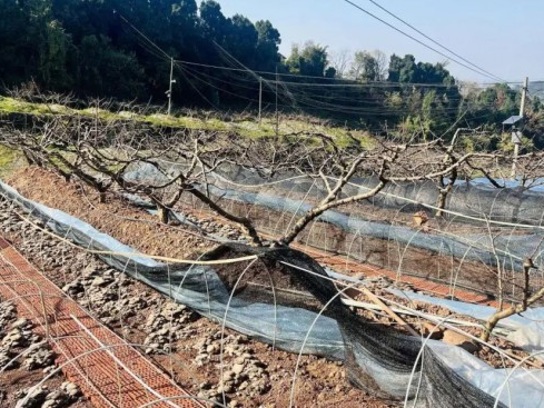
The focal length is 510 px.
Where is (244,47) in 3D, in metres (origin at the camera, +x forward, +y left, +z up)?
(45.96, 2.54, 14.24)

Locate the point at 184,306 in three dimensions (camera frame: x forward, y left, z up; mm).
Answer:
(6575, 1150, -1338)

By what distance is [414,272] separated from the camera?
963 centimetres

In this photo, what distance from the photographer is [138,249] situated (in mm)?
8441

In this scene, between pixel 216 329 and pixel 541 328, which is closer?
pixel 541 328

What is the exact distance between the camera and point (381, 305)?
4.41 metres

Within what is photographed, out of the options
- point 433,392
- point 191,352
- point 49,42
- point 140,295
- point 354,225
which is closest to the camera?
point 433,392

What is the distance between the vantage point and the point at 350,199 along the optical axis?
5371 mm

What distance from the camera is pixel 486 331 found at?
16.3 feet

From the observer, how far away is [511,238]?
8.97 meters

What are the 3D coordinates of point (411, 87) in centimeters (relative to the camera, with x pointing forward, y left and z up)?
(5101, -1371, 1155)

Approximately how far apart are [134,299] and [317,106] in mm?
39424

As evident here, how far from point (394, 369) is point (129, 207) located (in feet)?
25.5

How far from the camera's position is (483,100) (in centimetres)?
4363

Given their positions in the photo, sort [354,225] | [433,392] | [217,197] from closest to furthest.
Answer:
[433,392] → [354,225] → [217,197]

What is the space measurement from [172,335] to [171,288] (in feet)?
2.53

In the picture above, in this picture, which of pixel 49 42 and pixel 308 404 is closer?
pixel 308 404

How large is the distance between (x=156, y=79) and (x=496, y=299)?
32.1 m

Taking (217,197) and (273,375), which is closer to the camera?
(273,375)

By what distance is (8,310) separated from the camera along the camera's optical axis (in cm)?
620

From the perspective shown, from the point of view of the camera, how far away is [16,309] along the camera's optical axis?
20.8 feet

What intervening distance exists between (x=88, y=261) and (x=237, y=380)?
4.09 meters

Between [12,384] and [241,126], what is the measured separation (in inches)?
1004
